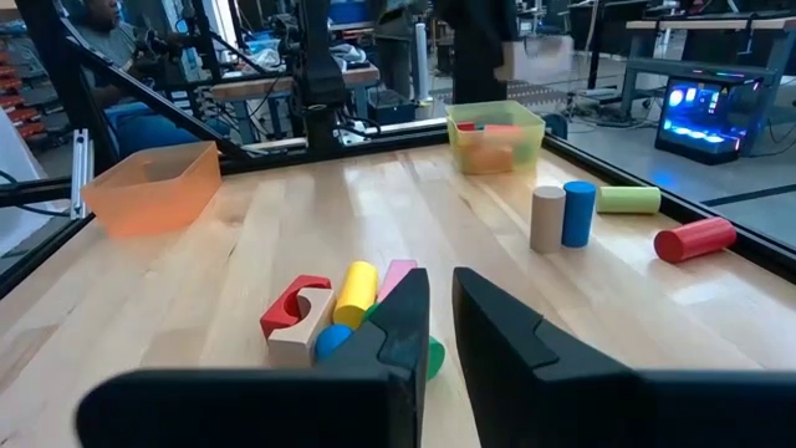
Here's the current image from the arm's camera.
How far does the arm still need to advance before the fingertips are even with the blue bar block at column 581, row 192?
About 26.9 centimeters.
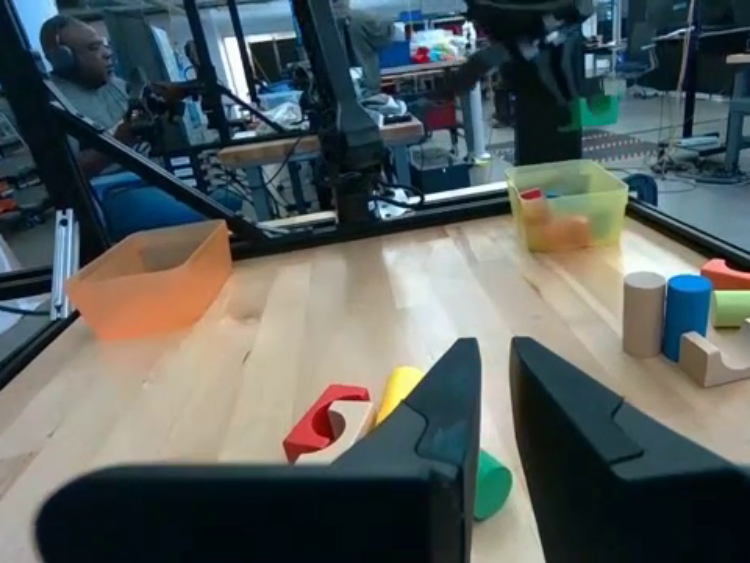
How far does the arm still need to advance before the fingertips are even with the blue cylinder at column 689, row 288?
About 24.3 centimeters.
